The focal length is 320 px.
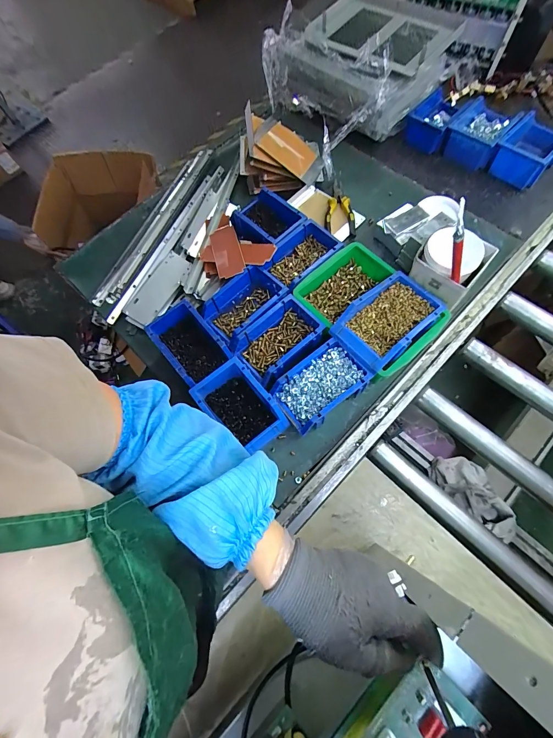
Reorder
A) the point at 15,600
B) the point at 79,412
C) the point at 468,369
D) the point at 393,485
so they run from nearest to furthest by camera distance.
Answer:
the point at 15,600 < the point at 79,412 < the point at 393,485 < the point at 468,369

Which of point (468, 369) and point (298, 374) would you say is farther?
point (468, 369)

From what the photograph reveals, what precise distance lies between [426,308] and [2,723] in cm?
64.1

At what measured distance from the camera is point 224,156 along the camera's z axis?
0.80 meters

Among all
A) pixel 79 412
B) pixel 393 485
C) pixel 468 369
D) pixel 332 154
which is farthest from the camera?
pixel 468 369

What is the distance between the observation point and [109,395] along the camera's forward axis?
26.9 centimetres

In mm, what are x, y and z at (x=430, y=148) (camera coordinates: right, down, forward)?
(385, -550, 803)

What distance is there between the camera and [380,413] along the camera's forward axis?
610 mm

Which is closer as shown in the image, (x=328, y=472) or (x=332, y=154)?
(x=328, y=472)

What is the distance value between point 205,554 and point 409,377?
1.656ft

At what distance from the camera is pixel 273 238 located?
652mm

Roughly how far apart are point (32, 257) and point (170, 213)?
1.14 meters

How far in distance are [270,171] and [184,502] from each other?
0.74 metres

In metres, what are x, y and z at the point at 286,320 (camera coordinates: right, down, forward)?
(0.020, -0.095, 0.631)

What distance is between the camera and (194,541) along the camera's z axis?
25.0cm

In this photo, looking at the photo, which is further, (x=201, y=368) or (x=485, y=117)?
(x=485, y=117)

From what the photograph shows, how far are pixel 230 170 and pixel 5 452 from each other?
81.0cm

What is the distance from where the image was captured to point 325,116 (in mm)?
749

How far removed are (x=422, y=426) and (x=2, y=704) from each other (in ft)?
3.52

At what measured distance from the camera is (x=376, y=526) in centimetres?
54.2

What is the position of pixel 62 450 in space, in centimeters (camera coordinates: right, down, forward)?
(-14.3, 5.4, 21.4)

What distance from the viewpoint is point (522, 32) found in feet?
2.50

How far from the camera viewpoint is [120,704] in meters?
0.18
